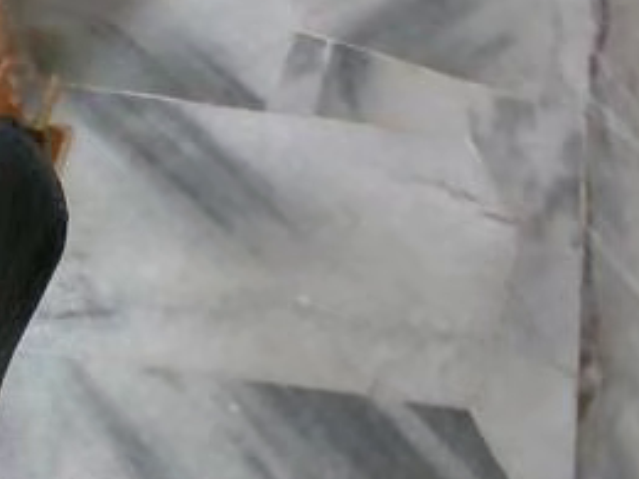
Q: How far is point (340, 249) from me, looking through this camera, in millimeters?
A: Roughly 1002 millimeters from the viewpoint.
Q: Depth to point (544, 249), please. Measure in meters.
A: Maybe 1.033 meters.
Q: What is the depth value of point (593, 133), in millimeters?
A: 1132 millimeters from the camera.
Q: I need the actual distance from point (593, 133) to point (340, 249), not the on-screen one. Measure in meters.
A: approx 0.342 meters
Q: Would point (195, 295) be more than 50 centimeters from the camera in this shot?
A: Yes
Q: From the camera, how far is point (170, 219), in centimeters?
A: Looks like 99.4 centimeters.
